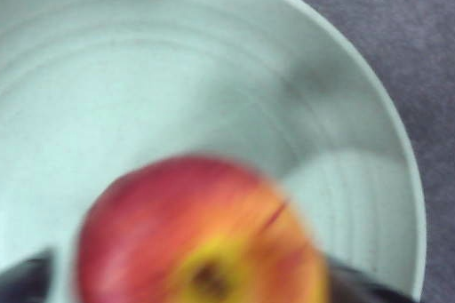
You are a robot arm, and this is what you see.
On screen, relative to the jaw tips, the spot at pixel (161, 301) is lower.
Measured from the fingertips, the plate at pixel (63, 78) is 8.3 centimetres away.
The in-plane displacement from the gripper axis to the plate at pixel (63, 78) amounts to 4.6 centimetres to the left and 5.3 centimetres up.
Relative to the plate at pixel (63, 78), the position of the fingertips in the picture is lower.
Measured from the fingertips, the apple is 4.2 centimetres away.
